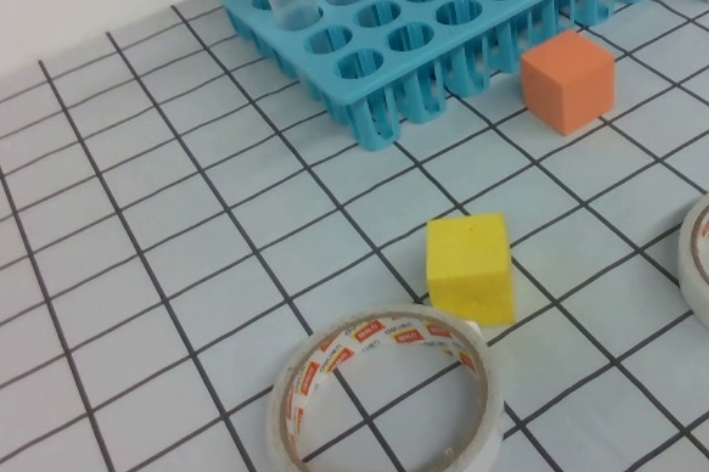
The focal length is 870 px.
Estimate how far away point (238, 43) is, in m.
0.577
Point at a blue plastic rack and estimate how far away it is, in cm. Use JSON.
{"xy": [282, 48], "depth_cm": 47.5}
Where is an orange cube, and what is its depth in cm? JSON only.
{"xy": [567, 81], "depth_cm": 44.2}
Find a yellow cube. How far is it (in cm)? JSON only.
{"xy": [470, 264], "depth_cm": 35.8}
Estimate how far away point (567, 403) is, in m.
0.345
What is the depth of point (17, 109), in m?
0.554
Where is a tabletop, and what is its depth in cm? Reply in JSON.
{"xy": [167, 258], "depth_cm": 43.7}
